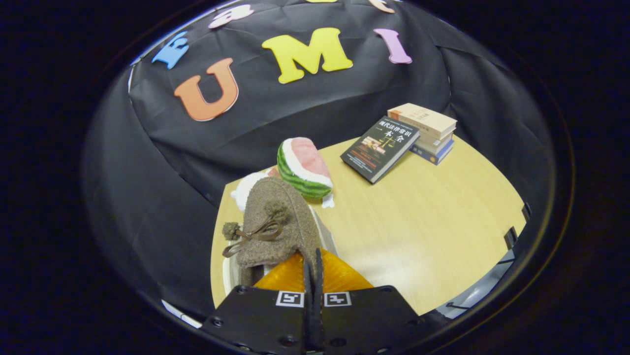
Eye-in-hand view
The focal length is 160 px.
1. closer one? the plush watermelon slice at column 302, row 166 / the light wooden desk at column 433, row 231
light wooden desk
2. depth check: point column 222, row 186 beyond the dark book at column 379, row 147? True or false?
True.
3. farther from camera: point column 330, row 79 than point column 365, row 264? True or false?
True.
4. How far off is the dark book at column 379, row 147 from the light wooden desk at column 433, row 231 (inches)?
14.0
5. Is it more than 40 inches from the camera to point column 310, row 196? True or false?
False.
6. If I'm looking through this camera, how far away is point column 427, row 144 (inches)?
17.8
